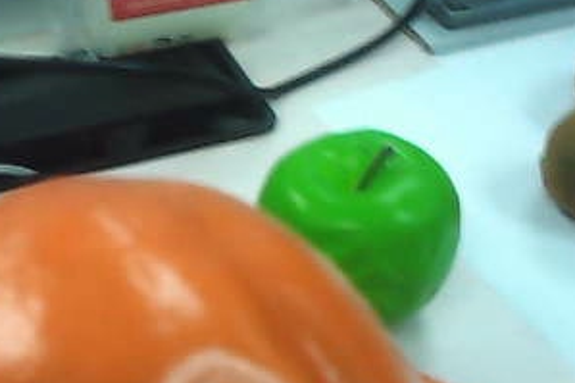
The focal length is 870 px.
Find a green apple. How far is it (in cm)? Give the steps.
Position in the image: (366, 195)
Edges: (305, 143), (446, 274)
Span in the image = √((446 − 305)² + (274 − 143)²) = 192 px
Actual span ≈ 7.4 cm
Distance = focal length × actual span / span in the image = 870 × 7.4 / 192 = 33.5 cm
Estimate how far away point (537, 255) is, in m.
0.392
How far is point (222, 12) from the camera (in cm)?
50.3
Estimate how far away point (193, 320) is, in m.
0.075
